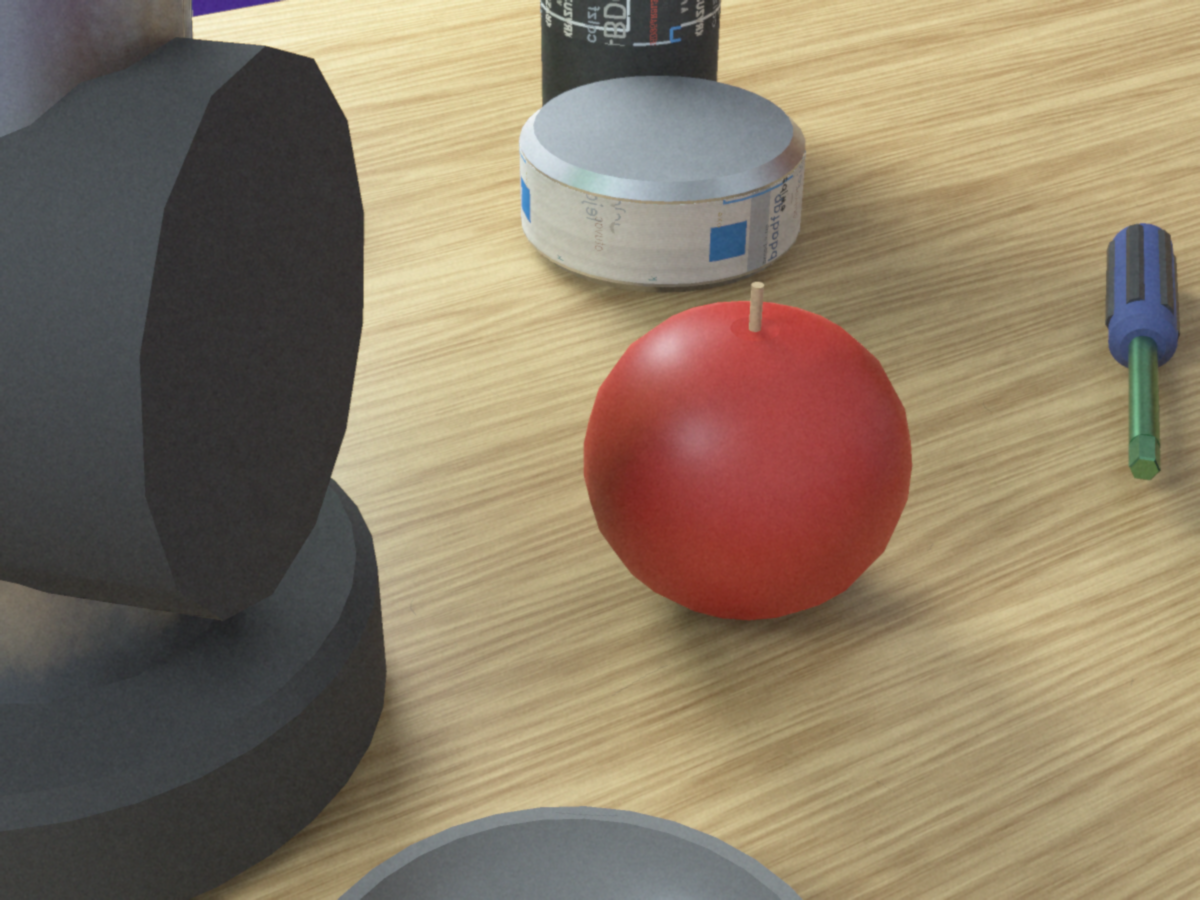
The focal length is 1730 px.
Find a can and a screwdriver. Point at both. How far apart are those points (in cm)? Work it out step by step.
Can: pixel (661, 183), depth ~ 47.9 cm
Screwdriver: pixel (1142, 330), depth ~ 45.4 cm
Difference in the image plane ~ 13.3 cm
Depth difference = 47.9 - 45.4 = 2.5 cm
Straight-line distance = sqrt(difference in the image plane**2 + depth difference**2) = sqrt(13.3**2 + 2.5**2) = 13.5 cm
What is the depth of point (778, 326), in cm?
35.5
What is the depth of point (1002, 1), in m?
0.702
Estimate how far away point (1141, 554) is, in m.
0.398
